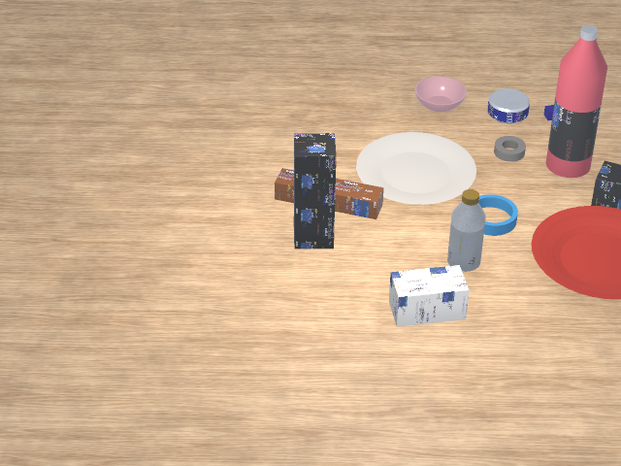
**Question:** how far away is the box seen at 314,190 from the camera in this shot
[feet]
**Answer:** The box seen at 314,190 sits about 8.3 ft away.

**Question:** How much distance lies between the spot at pixel 318,247 and the plate seen at 416,168, point to point? [feet]
**Answer:** roughly 1.0 ft

**Question:** Estimate the distance between the camera and the spot at pixel 34,260. [feet]
**Answer:** The camera is 8.4 ft from the spot at pixel 34,260.

**Question:** The spot at pixel 609,52 is how far from the camera? [feet]
**Answer:** 10.3 ft from the camera.

**Question:** What is the distance between the camera and the plate seen at 416,168? [feet]
**Answer:** That's 9.1 ft.

